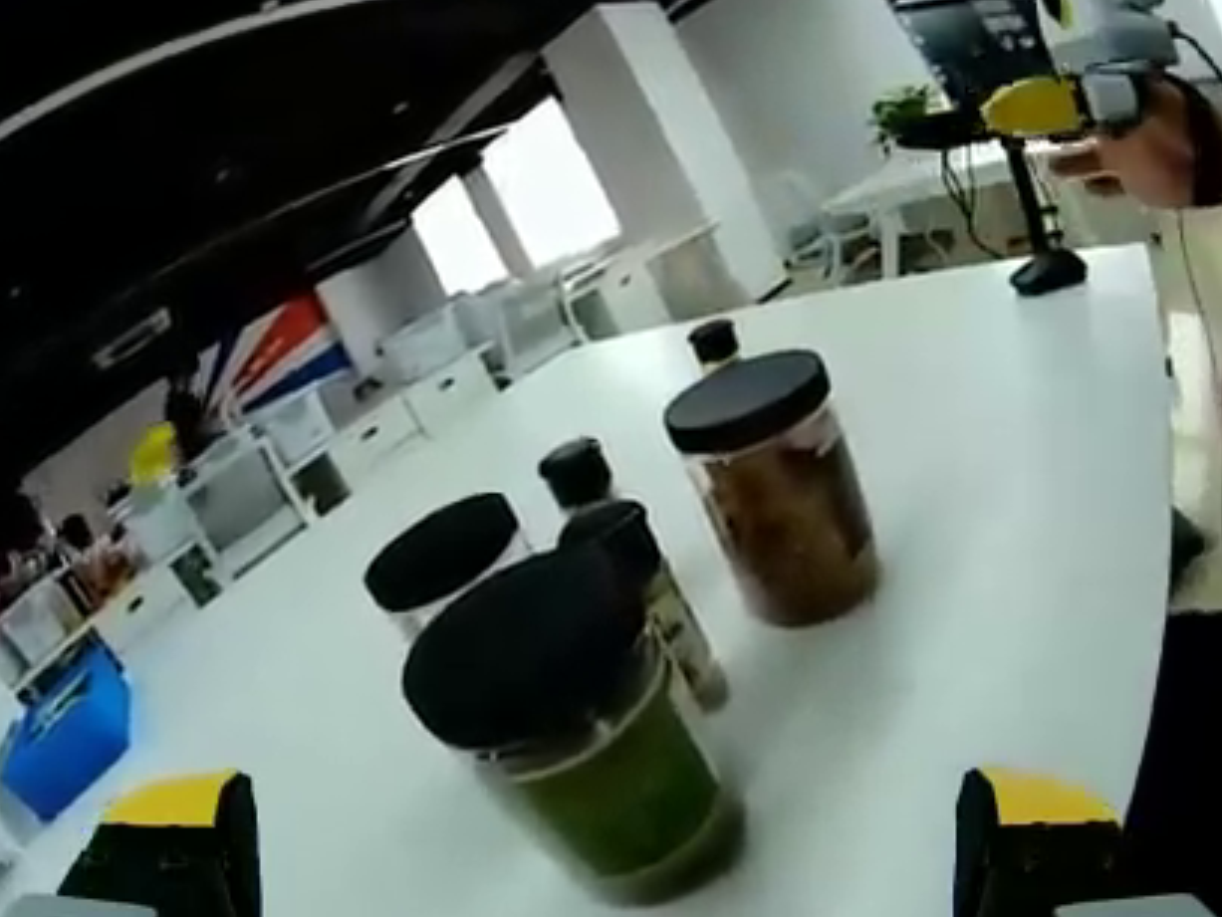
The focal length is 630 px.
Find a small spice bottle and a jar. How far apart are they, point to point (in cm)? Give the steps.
Small spice bottle: at (605, 521), depth ≈ 27.0 cm
Jar: at (757, 437), depth ≈ 27.2 cm
Offset in the image plane ≈ 7.6 cm
Depth offset = 27.2 - 27.0 = 0.2 cm
Distance = sqrt(offset in the image plane^2 + depth offset^2) = sqrt(7.6^2 + 0.2^2) = 7.6 cm
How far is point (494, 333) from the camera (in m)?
2.81
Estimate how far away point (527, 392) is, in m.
1.23
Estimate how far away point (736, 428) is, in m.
0.27
